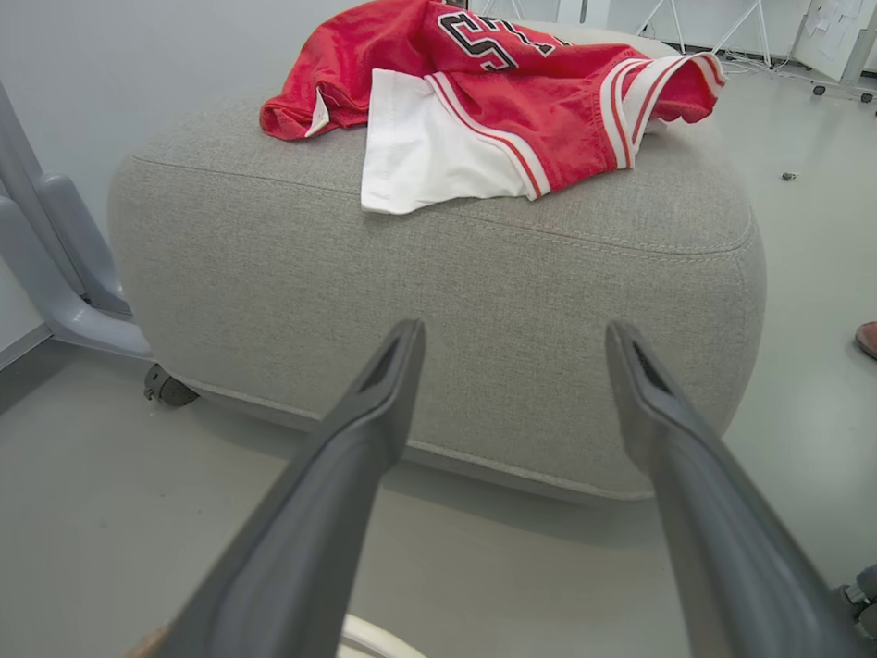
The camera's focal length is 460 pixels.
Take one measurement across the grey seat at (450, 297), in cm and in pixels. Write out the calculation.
Actual span ≈ 51.7 cm
Edge pixels: (116, 265), (762, 327)
Span in pixels = √((762 − 116)² + (327 − 265)²) = 649 px
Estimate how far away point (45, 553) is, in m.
0.40
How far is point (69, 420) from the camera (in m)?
0.52
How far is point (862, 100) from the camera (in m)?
2.64
